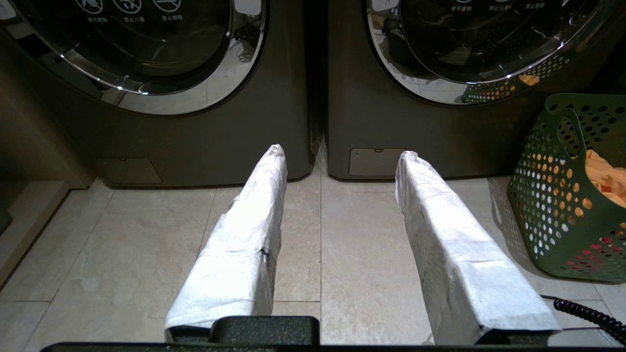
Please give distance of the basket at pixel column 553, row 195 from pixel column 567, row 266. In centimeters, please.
17.0 cm.
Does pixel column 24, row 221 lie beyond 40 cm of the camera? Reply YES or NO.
YES.
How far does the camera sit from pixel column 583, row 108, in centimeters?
79.9 cm.
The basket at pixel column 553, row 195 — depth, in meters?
0.708 m.
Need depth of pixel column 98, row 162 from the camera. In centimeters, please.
90.6 cm.
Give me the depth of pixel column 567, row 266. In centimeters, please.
71.9 cm.
